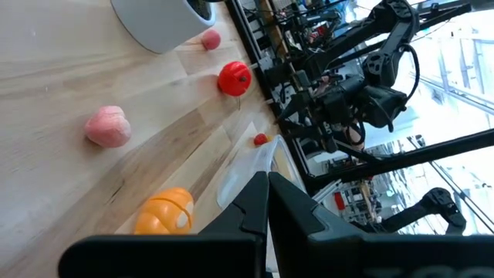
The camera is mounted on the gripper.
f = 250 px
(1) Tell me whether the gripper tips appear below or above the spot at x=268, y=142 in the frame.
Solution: The gripper tips appear below the spot at x=268, y=142 in the frame.
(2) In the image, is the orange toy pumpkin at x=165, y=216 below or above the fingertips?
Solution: In the image, the orange toy pumpkin at x=165, y=216 is below the fingertips.
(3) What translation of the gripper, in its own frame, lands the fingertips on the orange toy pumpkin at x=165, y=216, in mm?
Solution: 77 mm to the left, 70 mm down and 70 mm forward in the gripper frame.
